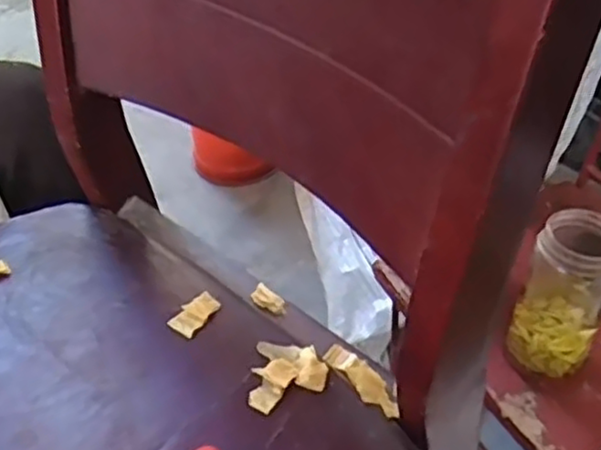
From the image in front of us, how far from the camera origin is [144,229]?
573 mm

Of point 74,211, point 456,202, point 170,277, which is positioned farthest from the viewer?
point 74,211

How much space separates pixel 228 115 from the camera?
0.448 m

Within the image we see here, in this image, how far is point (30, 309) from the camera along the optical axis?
0.499 m

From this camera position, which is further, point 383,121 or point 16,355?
point 16,355

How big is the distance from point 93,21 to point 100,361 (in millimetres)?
223

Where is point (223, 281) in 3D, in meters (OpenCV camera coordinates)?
(-0.057, 0.041, 0.532)

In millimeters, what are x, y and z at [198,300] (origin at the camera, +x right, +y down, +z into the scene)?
(-70, 51, 492)

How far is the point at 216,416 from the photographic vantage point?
42.7cm

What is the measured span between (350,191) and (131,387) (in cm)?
18.5

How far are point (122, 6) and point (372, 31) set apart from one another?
19.6 cm

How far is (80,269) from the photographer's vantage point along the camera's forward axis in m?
0.525

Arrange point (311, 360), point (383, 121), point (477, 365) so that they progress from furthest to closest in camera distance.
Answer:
point (311, 360)
point (477, 365)
point (383, 121)

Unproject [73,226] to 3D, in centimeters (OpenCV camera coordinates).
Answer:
(-17.6, 0.1, 55.9)

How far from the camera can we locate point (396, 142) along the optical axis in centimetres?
34.4

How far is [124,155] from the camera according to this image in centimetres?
58.0

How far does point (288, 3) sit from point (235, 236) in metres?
0.821

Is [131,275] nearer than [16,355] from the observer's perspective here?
No

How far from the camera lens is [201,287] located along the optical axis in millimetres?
510

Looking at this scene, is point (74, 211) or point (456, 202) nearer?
point (456, 202)

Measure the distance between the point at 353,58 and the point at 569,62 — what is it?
0.111 m

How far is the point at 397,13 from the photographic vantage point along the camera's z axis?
321mm

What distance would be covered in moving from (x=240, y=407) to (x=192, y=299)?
3.64 inches
